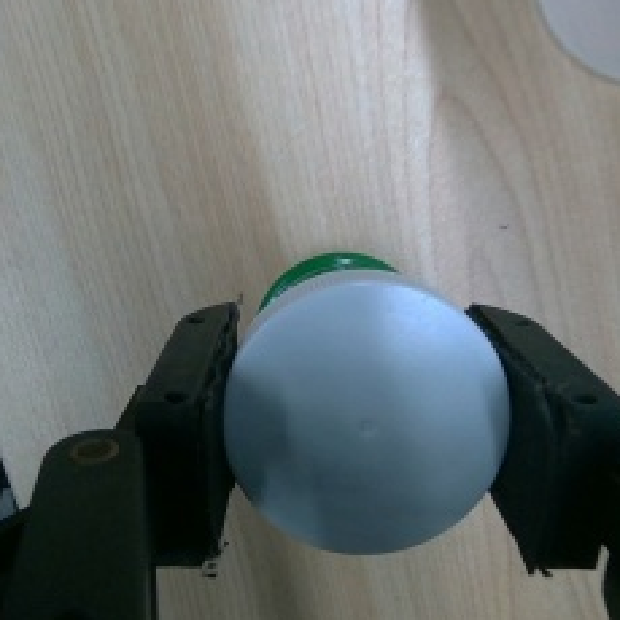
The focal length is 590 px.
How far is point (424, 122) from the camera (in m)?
0.140
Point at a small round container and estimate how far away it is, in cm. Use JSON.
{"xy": [367, 411], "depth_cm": 7.9}
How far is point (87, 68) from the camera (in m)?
0.138
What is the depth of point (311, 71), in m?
0.138
